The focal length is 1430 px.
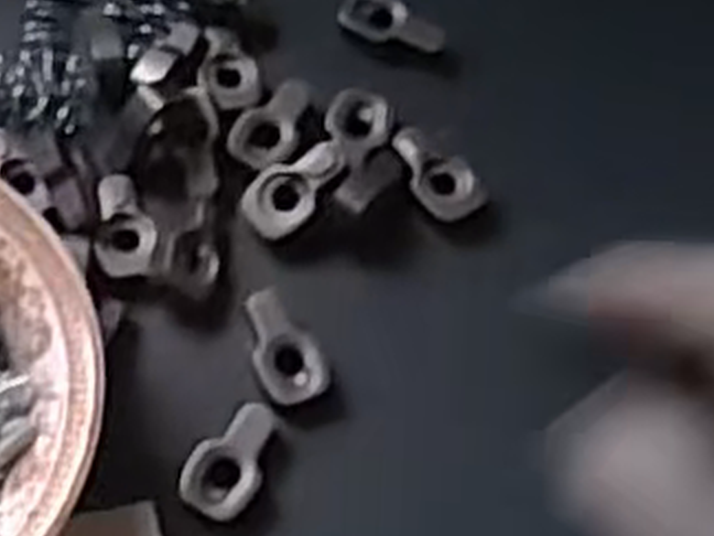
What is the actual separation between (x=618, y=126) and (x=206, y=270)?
0.418 ft

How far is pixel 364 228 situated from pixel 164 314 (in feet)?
0.195

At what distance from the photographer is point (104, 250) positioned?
0.366 meters

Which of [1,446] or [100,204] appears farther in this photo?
[100,204]

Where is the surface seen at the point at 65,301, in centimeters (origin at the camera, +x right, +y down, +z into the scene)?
(-6.6, 0.8, 32.1)

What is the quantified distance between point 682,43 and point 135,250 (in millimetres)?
173

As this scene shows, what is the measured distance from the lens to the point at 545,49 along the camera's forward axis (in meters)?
0.421

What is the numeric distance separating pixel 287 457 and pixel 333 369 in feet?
0.082

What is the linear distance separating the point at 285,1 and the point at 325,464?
0.135m

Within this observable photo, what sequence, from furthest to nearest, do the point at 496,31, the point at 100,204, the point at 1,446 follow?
the point at 496,31
the point at 100,204
the point at 1,446

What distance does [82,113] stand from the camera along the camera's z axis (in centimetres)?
38.6

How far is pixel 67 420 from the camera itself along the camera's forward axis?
31.5 cm

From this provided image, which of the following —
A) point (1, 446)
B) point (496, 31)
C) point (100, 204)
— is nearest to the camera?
point (1, 446)

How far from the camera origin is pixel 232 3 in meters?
0.398

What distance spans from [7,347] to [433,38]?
15.2 centimetres

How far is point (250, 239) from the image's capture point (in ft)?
1.253

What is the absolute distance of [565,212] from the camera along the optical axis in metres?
0.402

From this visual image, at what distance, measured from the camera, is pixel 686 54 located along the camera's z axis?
1.402ft

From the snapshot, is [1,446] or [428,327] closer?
[1,446]

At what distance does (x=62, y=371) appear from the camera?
0.320 metres

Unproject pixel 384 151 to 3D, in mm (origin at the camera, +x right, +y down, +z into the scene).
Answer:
(7, -32, 390)

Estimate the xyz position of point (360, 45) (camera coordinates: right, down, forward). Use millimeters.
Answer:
(1, -63, 409)
